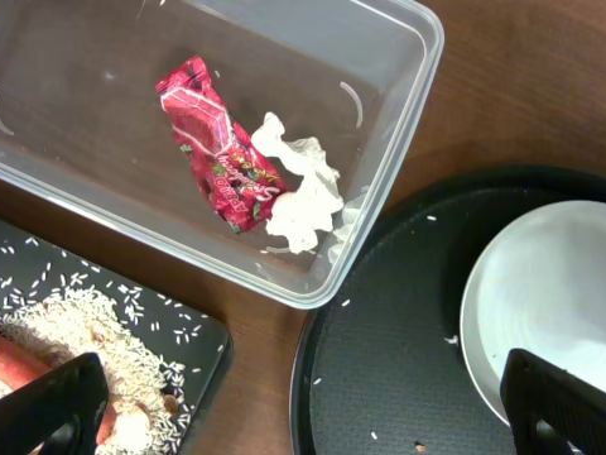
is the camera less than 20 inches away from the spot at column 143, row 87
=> yes
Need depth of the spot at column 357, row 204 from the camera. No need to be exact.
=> approx. 10 inches
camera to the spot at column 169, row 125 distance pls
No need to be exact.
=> approx. 13 inches
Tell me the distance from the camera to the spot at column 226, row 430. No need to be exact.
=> approx. 12 inches
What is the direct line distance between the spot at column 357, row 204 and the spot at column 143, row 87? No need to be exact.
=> approx. 8 inches
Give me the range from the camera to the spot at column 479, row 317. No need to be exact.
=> approx. 12 inches
